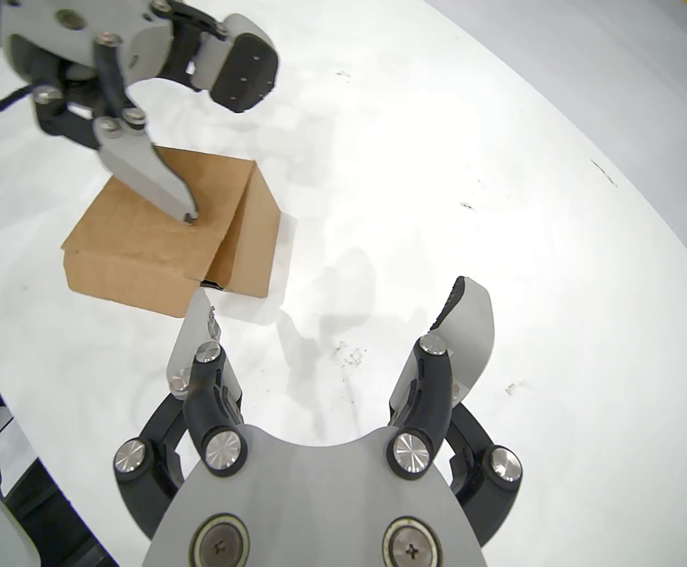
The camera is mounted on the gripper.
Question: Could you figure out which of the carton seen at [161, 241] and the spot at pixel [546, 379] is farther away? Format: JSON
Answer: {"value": "spot at pixel [546, 379]"}

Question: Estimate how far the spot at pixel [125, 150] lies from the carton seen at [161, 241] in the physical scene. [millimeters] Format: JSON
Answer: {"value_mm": 43}

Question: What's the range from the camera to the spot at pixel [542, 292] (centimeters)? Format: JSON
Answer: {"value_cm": 21.5}

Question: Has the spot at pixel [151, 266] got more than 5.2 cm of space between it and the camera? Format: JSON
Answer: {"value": true}

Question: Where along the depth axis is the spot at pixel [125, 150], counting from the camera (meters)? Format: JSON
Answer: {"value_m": 0.109}

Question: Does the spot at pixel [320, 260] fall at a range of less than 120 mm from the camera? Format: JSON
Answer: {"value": false}

